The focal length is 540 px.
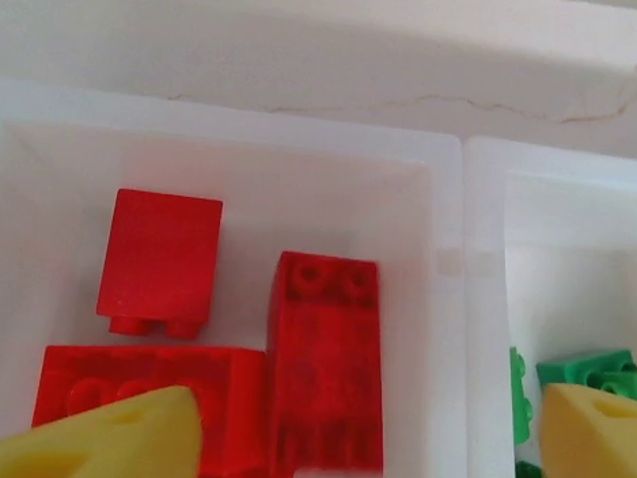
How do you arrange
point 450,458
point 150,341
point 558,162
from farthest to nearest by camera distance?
point 150,341 → point 558,162 → point 450,458

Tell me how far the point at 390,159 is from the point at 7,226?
96 mm

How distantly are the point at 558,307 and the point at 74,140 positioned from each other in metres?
0.19

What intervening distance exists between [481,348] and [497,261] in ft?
0.07

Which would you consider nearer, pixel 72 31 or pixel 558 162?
pixel 558 162

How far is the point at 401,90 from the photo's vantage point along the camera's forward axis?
0.23 m

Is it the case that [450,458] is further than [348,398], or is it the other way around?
[348,398]

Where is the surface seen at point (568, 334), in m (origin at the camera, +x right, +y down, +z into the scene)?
(0.104, 0.040, 0.217)

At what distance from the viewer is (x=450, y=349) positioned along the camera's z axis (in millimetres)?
128

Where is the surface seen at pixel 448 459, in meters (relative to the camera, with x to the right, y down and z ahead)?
(0.030, 0.051, 0.123)

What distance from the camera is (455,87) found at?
0.774ft

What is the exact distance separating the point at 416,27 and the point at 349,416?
0.582ft

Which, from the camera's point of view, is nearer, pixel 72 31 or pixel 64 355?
pixel 64 355

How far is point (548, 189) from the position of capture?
15.3 cm

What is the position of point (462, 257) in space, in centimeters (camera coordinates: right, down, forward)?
(3.7, 0.5, 13.4)

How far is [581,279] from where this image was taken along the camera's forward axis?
221 mm

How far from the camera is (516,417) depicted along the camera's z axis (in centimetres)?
17.3

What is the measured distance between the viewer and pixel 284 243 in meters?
0.20

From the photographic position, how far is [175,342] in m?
0.18

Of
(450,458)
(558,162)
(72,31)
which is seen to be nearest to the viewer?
(450,458)

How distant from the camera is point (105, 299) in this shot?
0.16 meters

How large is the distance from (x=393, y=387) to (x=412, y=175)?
0.06 metres
